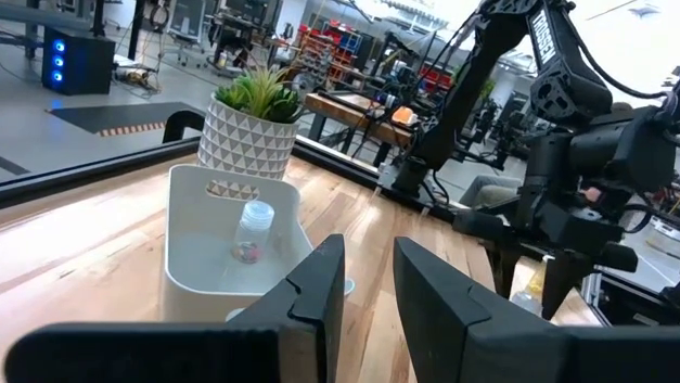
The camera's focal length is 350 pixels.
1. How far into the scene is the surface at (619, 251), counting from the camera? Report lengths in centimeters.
Depth: 37.0 centimetres.
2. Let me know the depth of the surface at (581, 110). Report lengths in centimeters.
Somewhere near 37.6 centimetres.
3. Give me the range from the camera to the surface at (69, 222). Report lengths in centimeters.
The depth is 34.6 centimetres.
